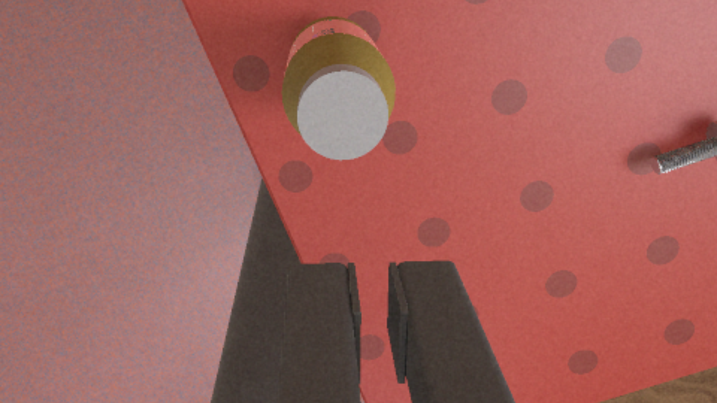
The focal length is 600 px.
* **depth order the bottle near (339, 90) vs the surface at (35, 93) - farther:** the surface at (35, 93)
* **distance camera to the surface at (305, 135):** 7.8 in
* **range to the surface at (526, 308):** 14.1 in
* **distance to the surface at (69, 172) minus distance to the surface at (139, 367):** -7.2 in
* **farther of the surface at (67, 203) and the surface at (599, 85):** the surface at (67, 203)
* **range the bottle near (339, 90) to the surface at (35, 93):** 41.3 in
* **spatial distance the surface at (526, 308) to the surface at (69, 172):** 39.5 in
